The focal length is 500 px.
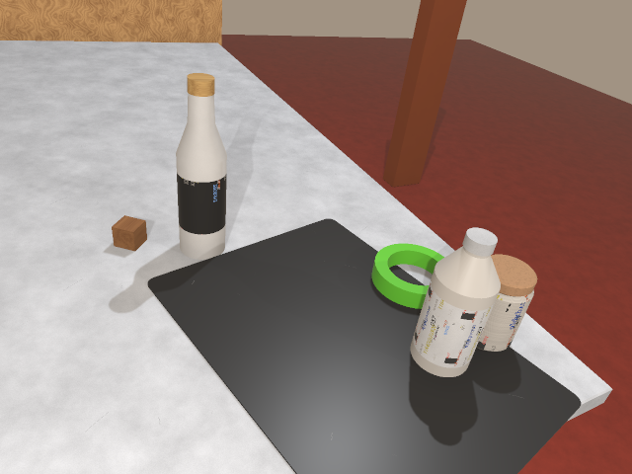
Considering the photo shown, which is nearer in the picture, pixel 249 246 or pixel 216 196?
pixel 216 196

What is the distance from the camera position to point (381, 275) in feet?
2.091

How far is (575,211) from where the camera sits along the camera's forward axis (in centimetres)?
255.7

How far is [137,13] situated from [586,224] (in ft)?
7.182

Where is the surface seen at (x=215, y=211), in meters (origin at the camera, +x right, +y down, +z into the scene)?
(-0.126, -0.032, 0.632)

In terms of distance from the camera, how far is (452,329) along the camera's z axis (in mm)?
501

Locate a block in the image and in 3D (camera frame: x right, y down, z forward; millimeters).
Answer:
(129,233), at (-238, -4, 648)

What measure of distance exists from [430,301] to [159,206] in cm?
44.3

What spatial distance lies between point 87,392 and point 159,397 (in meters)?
0.066

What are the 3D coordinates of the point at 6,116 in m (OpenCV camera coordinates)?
(-0.580, -0.227, 0.956)

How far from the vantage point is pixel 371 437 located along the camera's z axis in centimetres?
46.7

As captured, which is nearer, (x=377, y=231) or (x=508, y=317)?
(x=508, y=317)

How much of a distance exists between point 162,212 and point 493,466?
1.786 feet

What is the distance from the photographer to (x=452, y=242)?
2172 mm

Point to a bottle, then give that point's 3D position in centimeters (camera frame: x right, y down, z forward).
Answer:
(457, 306), at (13.9, 6.8, 48.5)

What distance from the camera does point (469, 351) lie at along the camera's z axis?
522 millimetres

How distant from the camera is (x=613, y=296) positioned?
1.974 meters

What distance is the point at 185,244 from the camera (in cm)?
65.7

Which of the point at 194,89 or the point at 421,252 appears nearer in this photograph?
the point at 194,89
